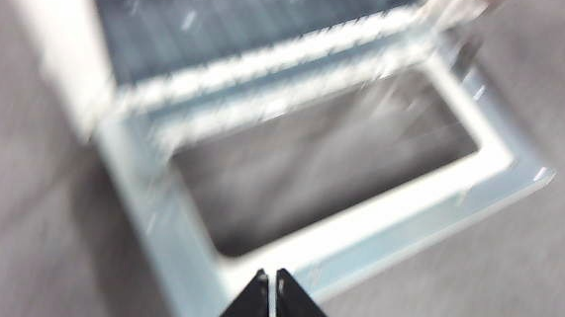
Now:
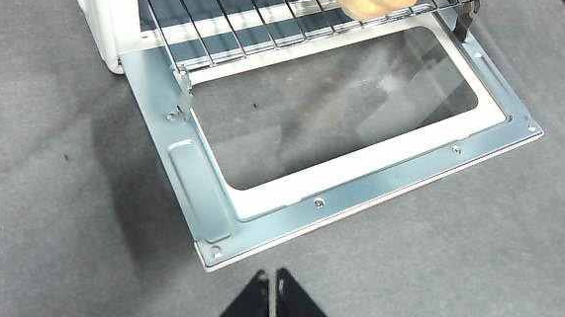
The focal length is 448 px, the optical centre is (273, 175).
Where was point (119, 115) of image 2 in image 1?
[98, 178]
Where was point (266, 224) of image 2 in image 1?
hidden
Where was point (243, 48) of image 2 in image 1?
[226, 100]
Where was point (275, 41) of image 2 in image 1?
[260, 90]
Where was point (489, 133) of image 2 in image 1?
[494, 182]
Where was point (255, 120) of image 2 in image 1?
[245, 176]
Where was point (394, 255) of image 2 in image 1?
out of view
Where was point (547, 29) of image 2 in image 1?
[552, 50]
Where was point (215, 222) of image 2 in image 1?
[202, 310]
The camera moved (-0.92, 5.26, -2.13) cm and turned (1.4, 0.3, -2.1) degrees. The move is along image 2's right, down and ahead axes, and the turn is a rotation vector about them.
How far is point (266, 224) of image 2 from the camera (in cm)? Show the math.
Match in image 1: hidden, so can't triangulate
Depth ≈ 28.4 cm
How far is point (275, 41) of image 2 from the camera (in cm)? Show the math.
Match in image 1: (260, 90)
Lens distortion: small
Corrected for the turn = (260, 90) rotated by (-1.4, -0.3, 2.1) degrees = (261, 101)
Parallax in y = 101 - 41 = 60 px
Pixels from centre = 101 - 175 = -74 px
Depth = (focal length · move down - pixels from centre · move ahead) / parallax = (448 · 5.26 - (-74) · (-2.13)) / 60 = (2356.48 - 157.62) / 60 = 2198.86 / 60 = 36.6 cm
